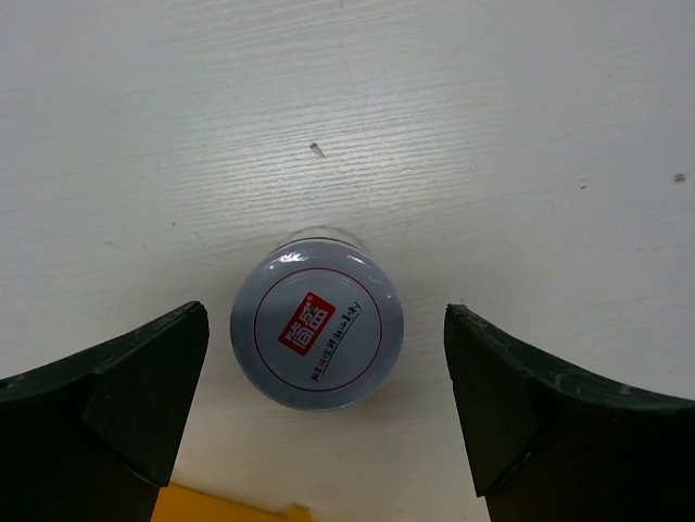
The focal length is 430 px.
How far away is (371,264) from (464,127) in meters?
0.128

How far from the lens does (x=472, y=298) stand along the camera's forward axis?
246 millimetres

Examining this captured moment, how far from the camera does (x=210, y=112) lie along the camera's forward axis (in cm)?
22.8

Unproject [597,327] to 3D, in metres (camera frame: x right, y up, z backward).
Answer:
(0.153, -0.037, -0.250)

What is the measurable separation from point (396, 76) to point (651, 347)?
8.58 inches

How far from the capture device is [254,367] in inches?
5.90

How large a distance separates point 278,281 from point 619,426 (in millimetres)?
108

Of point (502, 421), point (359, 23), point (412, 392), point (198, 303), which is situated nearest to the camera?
point (502, 421)

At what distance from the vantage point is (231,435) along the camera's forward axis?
0.830 ft

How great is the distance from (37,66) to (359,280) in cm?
21.4

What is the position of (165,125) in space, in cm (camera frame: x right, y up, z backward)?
(-9.4, 7.5, -22.8)

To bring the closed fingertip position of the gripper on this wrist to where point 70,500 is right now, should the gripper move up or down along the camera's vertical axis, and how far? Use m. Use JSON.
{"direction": "down", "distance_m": 0.026}

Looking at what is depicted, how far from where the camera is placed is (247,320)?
14.7cm

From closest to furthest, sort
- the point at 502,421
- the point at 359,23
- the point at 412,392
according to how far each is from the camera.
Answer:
the point at 502,421 → the point at 359,23 → the point at 412,392

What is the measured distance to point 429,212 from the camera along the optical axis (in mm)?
238

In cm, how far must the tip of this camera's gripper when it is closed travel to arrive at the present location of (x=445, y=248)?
11.6

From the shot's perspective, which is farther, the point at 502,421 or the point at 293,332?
the point at 293,332

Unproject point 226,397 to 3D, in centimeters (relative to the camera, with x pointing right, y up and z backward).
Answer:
(-6.6, -7.8, -25.0)

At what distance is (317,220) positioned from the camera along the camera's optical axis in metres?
0.237

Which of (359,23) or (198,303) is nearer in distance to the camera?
(198,303)

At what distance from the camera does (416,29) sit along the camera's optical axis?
8.87 inches

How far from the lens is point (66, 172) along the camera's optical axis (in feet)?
0.755

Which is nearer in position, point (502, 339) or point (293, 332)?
point (502, 339)

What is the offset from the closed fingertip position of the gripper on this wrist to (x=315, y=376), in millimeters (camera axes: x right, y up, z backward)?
(-3, -23, -1)

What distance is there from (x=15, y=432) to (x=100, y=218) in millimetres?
198

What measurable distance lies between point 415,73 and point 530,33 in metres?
0.066

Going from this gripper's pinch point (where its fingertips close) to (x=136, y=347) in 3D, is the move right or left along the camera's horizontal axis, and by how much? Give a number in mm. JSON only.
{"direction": "left", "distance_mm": 42}
